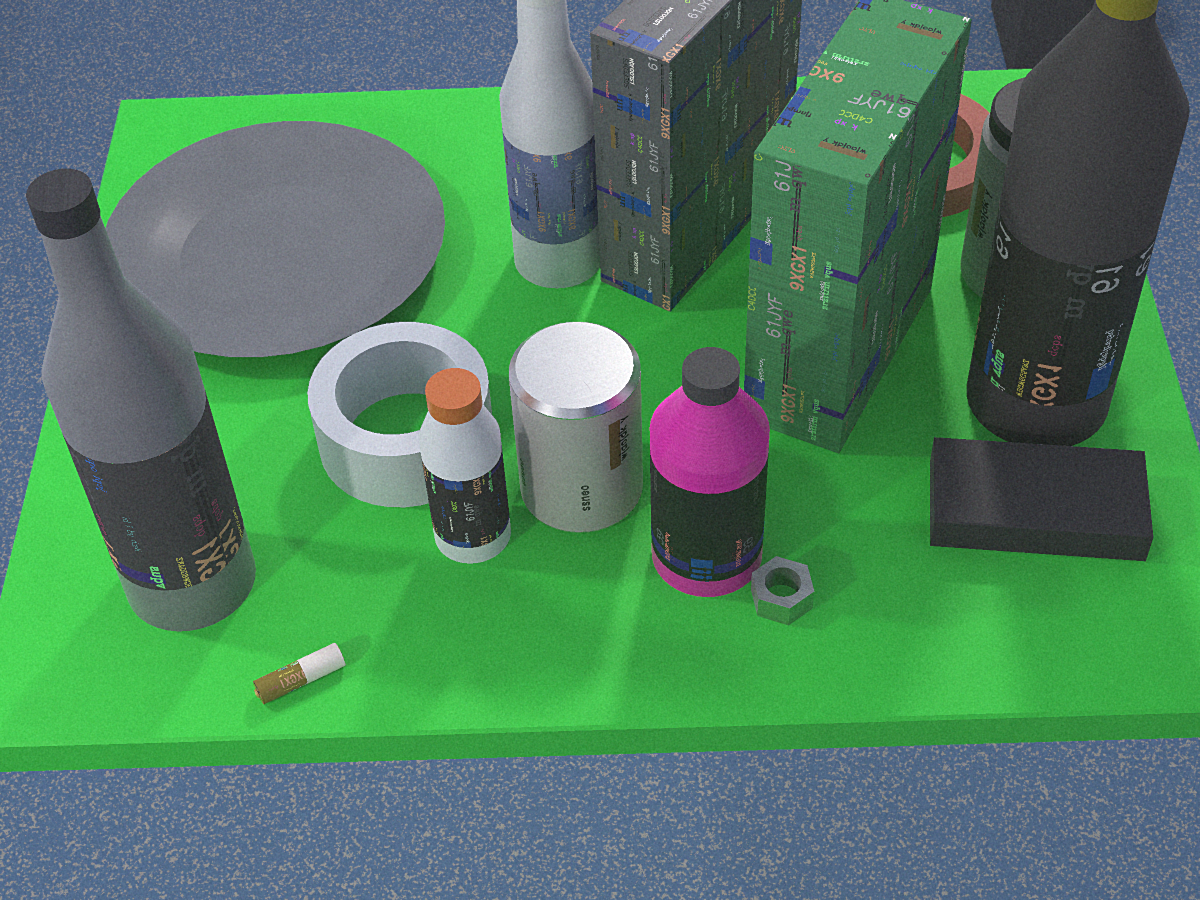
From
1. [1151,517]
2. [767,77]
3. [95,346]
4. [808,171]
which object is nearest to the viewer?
[95,346]

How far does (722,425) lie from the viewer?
37.72 inches

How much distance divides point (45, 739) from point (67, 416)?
200 millimetres

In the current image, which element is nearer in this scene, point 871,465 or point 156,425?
point 156,425

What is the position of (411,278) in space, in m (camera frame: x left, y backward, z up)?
(0.124, -1.200, 0.113)

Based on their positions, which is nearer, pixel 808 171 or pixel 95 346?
pixel 95 346

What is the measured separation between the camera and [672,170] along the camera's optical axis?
110.8cm

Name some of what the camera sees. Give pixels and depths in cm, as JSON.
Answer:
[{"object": "bottle", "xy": [137, 424], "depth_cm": 91.3}, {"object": "battery", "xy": [298, 673], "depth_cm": 100.9}]

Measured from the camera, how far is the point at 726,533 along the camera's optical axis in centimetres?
100.6

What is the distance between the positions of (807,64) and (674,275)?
161.9 centimetres

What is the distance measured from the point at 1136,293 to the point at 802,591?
0.253 metres

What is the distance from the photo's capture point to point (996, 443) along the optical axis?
108.6 cm

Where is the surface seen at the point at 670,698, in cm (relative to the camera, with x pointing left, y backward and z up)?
(-3.9, -100.7, -13.7)

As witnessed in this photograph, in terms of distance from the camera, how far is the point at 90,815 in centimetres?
193.2

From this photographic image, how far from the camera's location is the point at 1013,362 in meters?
1.070

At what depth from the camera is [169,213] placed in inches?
49.64

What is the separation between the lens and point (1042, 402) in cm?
108.2

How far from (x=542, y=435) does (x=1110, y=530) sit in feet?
1.077
